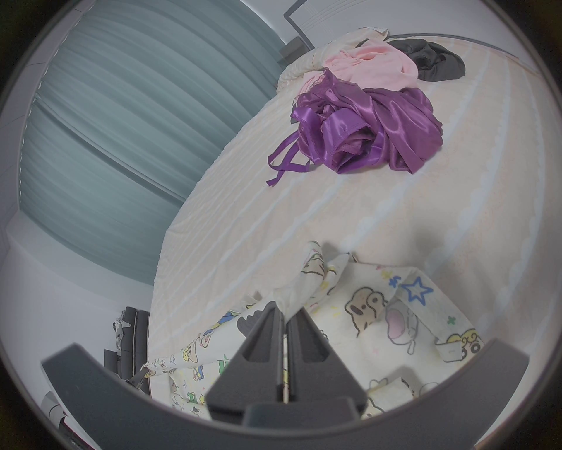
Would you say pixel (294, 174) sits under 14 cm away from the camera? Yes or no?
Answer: No.
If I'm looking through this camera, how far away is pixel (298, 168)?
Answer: ~27.6 cm.
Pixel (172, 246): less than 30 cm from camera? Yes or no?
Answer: No.
